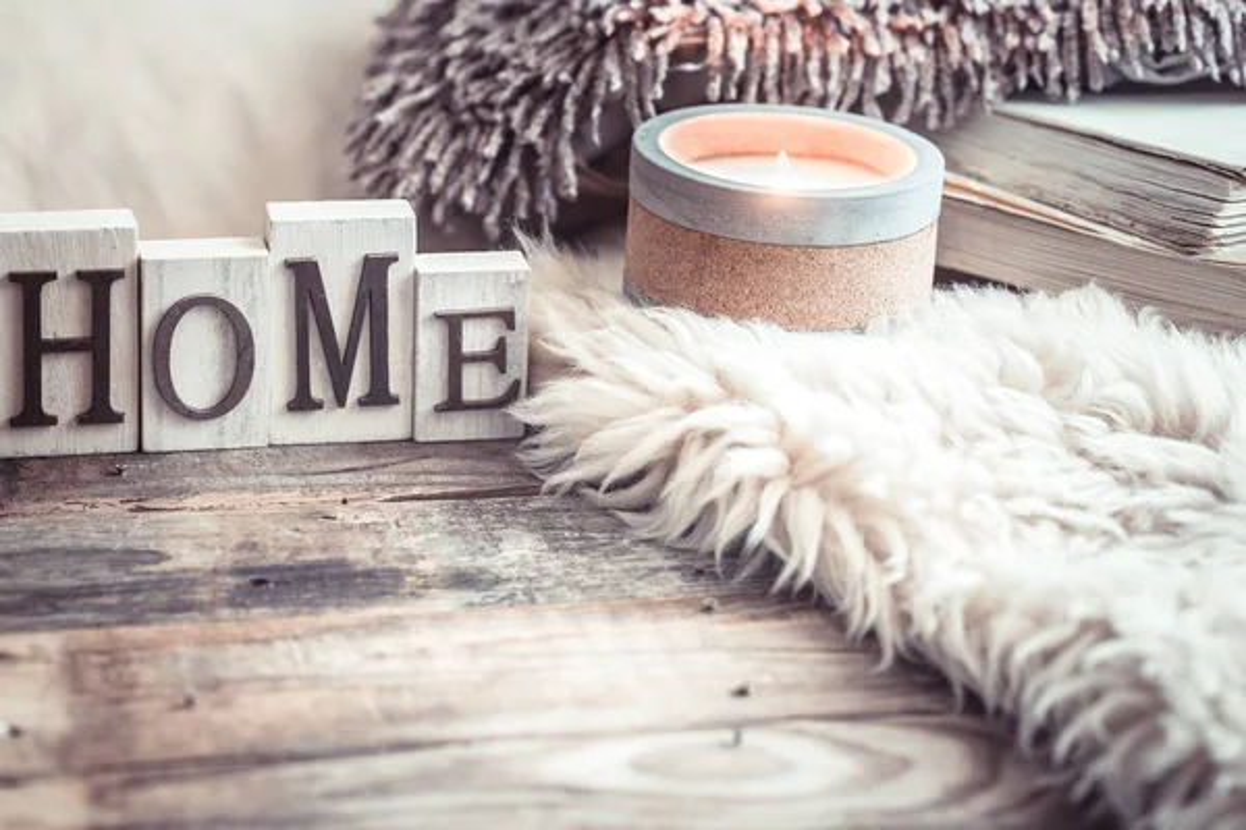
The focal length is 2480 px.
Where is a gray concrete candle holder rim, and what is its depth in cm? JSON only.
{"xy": [788, 208], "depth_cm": 77.0}
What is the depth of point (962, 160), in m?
0.911
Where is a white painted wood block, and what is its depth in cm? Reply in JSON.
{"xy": [351, 314], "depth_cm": 77.7}
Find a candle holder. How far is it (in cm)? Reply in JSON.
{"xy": [783, 216], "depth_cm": 77.2}
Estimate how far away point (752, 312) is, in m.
0.790
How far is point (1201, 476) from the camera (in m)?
0.725
